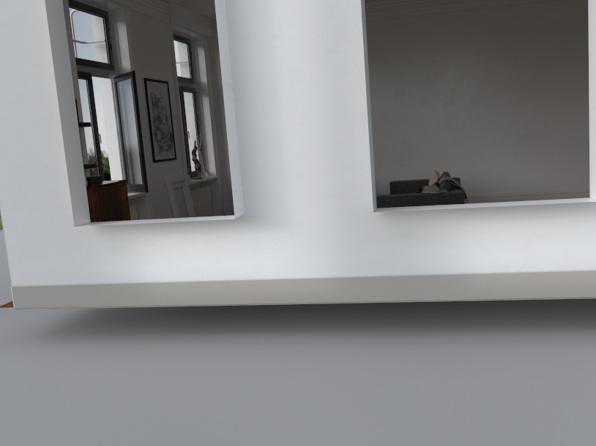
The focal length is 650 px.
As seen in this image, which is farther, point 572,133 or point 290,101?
point 572,133

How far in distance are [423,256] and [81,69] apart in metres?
5.67

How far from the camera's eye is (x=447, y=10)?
12.1 metres

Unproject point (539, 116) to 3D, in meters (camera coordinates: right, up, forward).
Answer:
(4.48, 1.98, 11.99)

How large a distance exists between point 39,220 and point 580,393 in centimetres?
532

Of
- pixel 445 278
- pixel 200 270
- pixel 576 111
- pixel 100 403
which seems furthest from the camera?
pixel 576 111

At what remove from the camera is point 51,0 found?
20.3 feet

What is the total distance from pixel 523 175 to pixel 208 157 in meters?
6.18

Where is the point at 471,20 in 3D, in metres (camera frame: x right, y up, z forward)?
(3.21, 3.75, 12.01)

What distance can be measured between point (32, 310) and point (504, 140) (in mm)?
8655

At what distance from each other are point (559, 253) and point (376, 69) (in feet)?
24.9

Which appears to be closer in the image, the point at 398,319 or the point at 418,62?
the point at 398,319

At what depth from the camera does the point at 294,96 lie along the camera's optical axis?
600cm

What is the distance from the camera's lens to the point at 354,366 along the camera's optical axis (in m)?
5.55

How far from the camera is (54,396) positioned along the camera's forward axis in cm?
542

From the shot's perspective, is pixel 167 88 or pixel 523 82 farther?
pixel 523 82

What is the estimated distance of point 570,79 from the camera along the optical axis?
11.8 m

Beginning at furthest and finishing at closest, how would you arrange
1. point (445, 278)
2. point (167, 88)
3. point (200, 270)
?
point (167, 88) > point (200, 270) > point (445, 278)

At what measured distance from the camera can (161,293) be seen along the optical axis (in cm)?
659

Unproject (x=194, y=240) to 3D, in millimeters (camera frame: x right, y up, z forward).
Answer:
(-1021, -170, 6425)

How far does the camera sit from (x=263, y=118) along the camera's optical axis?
6.09 metres

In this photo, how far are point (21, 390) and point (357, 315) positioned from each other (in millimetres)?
3398

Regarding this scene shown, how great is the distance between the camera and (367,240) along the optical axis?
6.05 m
